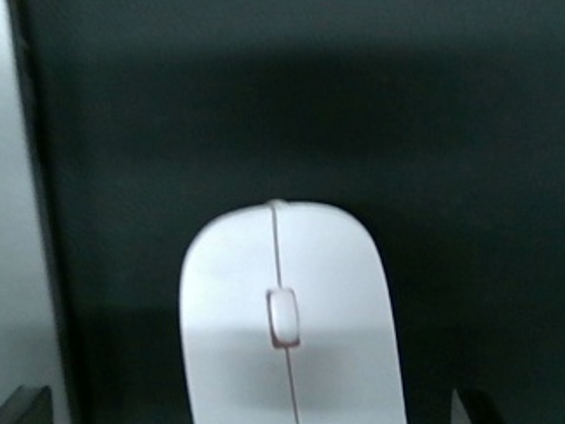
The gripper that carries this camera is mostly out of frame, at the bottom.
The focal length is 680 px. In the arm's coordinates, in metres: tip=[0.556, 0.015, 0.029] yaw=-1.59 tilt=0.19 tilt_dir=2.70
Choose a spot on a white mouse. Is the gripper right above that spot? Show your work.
White mouse: pixel (292, 376)
Going straight down, the gripper lands at: (266, 349)
Gap right in the picture: about 0.007 m
Gap up in the picture: about -0.008 m
Picture right, in the arm's axes = (cos(yaw), sin(yaw)) = (cos(-1.59), sin(-1.59)) = (-0.019, -1.000)
Picture up, in the arm's axes = (-sin(yaw), cos(yaw)) = (1.000, -0.019)
Move = gap right * picture right + gap up * picture up = 0.007 * (-0.019, -1.000) + (-0.008) * (1.000, -0.019) = (-0.008, -0.007) m
New position = tip + move = (0.556, 0.015) + (-0.008, -0.007) = (0.548, 0.008) m
Length of the move = sqrt((-0.008)^2 + (-0.007)^2) = 0.011 m
Lined up (within 0.02 m)? 0.011 < 0.02, so yes
